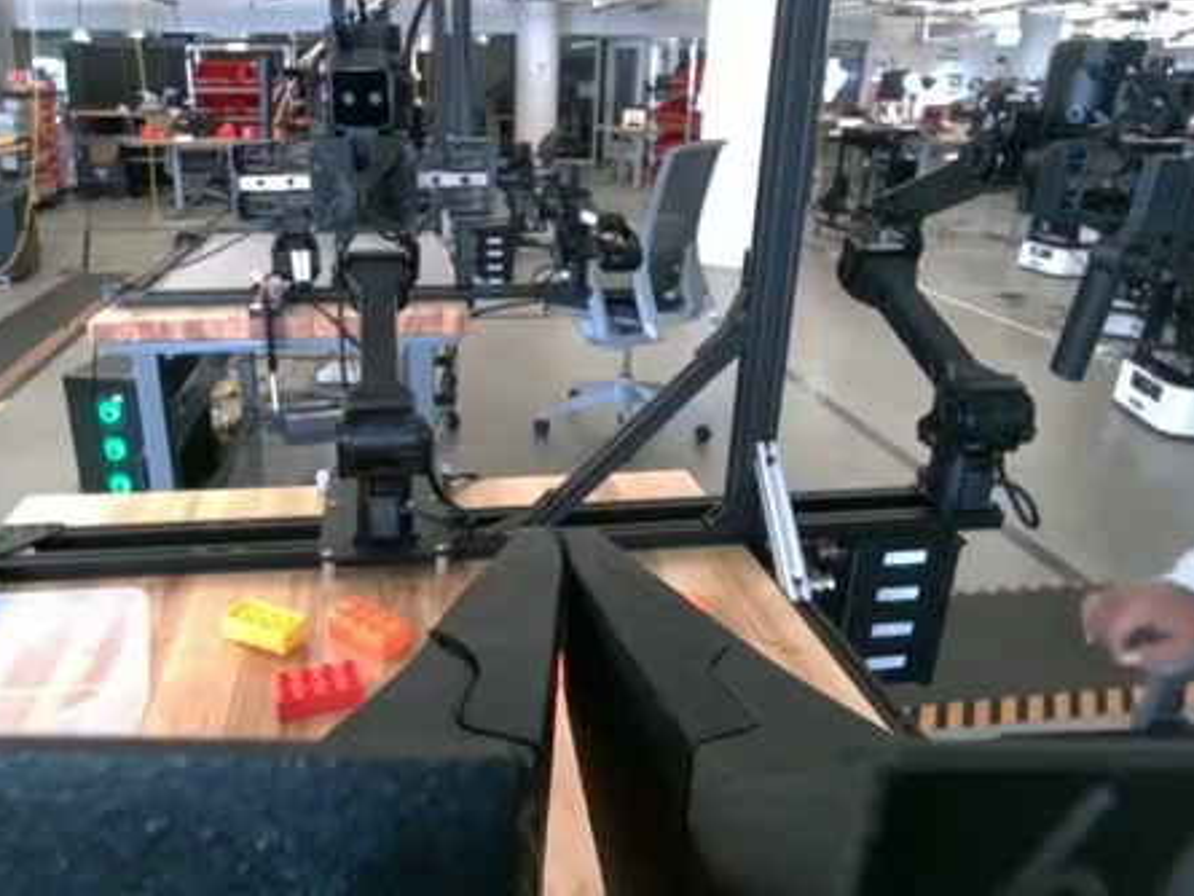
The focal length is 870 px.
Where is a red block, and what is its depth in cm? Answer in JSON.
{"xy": [320, 690], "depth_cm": 62.7}
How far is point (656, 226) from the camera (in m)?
2.456
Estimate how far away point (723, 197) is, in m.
3.869
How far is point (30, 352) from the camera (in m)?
4.109
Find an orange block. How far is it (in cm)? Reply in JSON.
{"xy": [368, 629], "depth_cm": 70.0}
